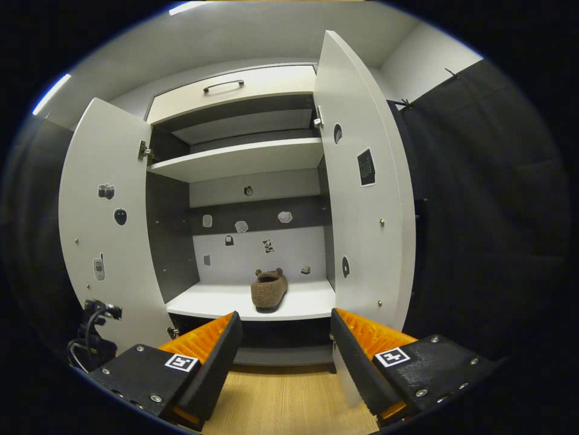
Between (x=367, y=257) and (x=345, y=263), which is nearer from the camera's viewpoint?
(x=367, y=257)

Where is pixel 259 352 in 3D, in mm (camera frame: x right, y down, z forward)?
(-88, 474, 456)

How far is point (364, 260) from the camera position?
0.24 m

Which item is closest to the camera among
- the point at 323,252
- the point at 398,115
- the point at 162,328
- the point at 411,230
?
the point at 411,230

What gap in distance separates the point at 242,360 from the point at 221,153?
670 millimetres

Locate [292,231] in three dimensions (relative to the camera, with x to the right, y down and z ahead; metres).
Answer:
(0.010, 0.060, 0.718)

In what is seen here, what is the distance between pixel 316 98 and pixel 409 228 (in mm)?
451

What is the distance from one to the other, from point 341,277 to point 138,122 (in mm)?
702

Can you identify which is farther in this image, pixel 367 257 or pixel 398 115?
pixel 398 115

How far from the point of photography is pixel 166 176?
0.55 m

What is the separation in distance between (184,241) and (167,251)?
0.390 feet

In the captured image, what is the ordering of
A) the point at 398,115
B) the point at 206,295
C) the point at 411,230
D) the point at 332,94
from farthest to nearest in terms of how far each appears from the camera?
the point at 398,115 > the point at 206,295 > the point at 332,94 > the point at 411,230

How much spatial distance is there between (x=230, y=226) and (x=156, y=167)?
0.38 metres

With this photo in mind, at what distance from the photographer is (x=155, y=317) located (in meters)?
0.37

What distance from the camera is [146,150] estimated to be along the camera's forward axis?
0.42 meters

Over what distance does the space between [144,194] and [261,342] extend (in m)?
0.64

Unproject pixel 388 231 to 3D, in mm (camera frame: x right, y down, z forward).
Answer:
(96, 14, 168)

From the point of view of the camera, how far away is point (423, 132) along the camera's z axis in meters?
0.85

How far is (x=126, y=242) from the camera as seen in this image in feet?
1.11

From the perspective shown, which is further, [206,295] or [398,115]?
[398,115]

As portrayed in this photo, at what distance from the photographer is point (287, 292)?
58.1 centimetres

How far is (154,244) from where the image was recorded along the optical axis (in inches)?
18.13

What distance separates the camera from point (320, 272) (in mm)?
712
